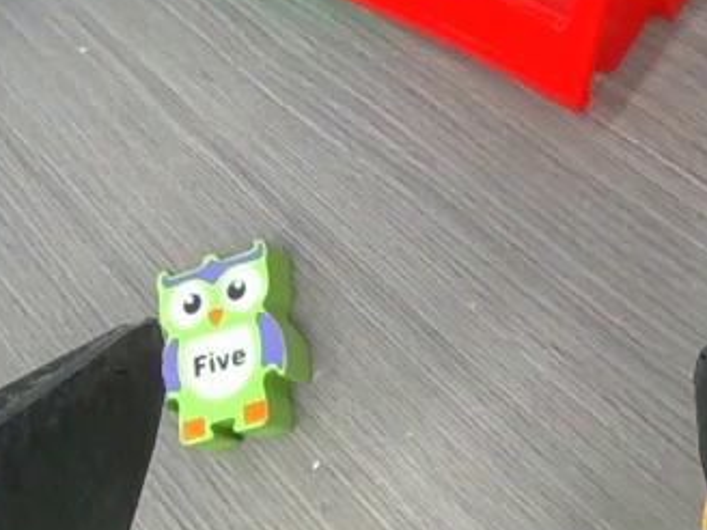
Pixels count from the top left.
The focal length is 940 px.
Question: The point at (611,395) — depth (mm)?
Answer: 294 mm

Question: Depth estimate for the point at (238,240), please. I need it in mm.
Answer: 377 mm

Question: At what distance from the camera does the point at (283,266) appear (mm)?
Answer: 355 mm

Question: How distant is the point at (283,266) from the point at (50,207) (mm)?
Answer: 132 mm

